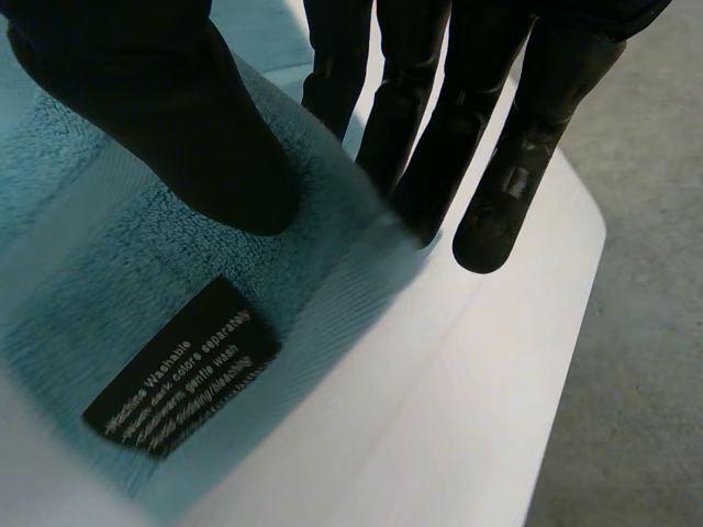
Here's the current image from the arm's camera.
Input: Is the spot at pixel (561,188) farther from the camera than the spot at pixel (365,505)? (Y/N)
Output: Y
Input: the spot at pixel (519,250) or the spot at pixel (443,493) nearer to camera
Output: spot at pixel (443,493)
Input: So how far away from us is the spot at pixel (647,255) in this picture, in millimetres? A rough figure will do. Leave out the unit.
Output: 648
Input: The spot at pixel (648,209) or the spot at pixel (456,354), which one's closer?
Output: spot at pixel (456,354)
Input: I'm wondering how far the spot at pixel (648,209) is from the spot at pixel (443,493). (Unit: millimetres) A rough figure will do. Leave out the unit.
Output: 557
